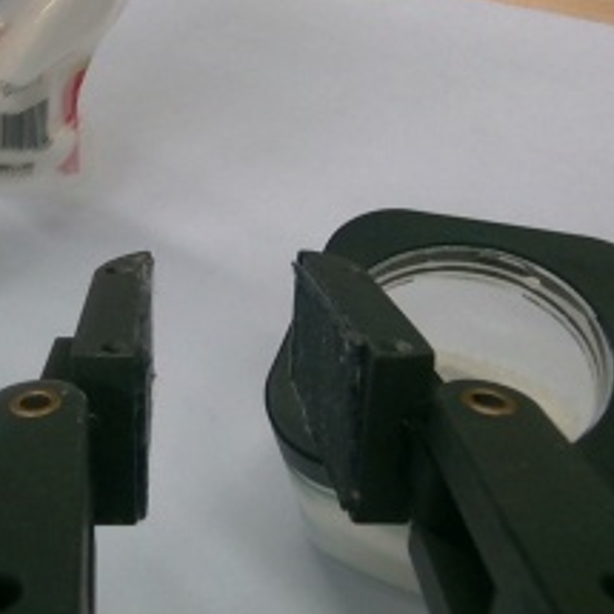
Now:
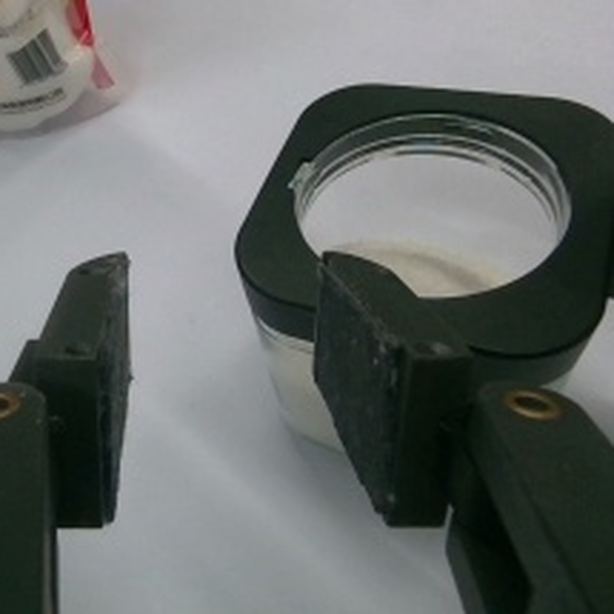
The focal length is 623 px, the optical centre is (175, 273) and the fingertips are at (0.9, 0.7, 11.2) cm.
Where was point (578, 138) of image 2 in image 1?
out of view
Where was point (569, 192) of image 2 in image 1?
[612, 348]
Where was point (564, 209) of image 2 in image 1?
[607, 368]
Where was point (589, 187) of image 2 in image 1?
out of view
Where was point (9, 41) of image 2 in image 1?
[9, 100]
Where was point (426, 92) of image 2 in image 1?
[462, 223]
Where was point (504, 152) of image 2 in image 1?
[544, 294]
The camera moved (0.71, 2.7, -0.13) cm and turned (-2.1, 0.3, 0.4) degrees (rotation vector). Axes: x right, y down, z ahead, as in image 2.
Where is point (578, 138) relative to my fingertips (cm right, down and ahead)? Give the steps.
In image 1: out of view, so can't triangulate
Estimated depth ≈ 13.5 cm
Right of the camera = (x − centre x) × depth / focal length = (578 − 175) × 13.5 / 623 = 8.7 cm
Down from the camera = (y − centre y) × depth / focal length = (138 − 273) × 13.5 / 623 = -2.9 cm
From the fingertips = (right, down, depth) − fingertips = (8.7, -2.9, 13.5) − (0.9, 0.7, 11.2) = (7.8, -3.6, 2.3) cm
Between the fingers? no
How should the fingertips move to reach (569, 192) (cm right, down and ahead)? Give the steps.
In image 1: (612, 348)
Lens distortion: small
Without the rotation = (612, 348) rotated by (2.1, -0.3, -0.4) degrees = (606, 322)
Disparity in y = 322 − 192 = 130 px
Pixels from centre = 322 − 273 = 49 px
Depth = (focal length × move down − pixels from centre × move ahead) / disparity = (623 × 2.7 − 49 × (-0.13)) / 130 = (1682.1 − (-6.37)) / 130 = 1688.47 / 130 = 13.0 cm
Right of the camera = (x − centre x) × depth / focal length = (569 − 175) × 13.0 / 623 = 8.2 cm
Down from the camera = (y − centre y) × depth / focal length = (192 − 273) × 13.0 / 623 = -1.7 cm
From the fingertips = (right, down, depth) − fingertips = (8.2, -1.7, 13.0) − (0.9, 0.7, 11.2) = (7.3, -2.4, 1.8) cm
Between the fingers? no
